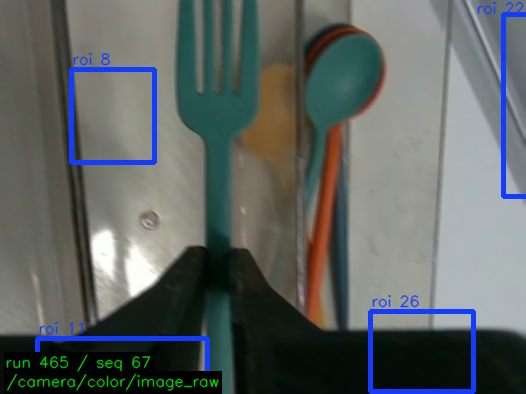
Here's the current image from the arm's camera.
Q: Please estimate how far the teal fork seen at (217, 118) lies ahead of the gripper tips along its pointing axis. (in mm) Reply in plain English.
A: Projected onto the approach axis, the distance from the fingertips to the teal fork seen at (217, 118) comes to 24 mm.
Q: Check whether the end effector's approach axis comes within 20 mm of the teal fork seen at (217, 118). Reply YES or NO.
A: NO
